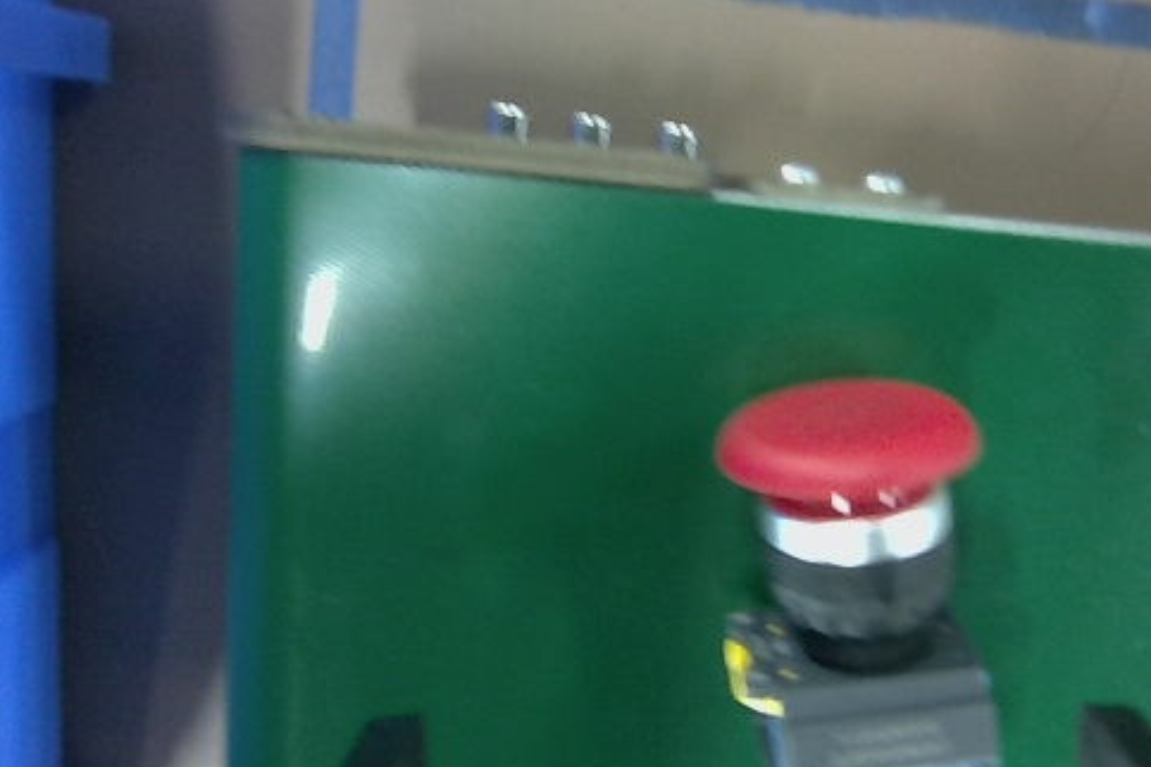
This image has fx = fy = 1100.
Width across the red button, please. (Unit: centimetres)
=> 2 cm.
Give me a length estimate for the red button.
A. 4 cm B. 9 cm
=> A
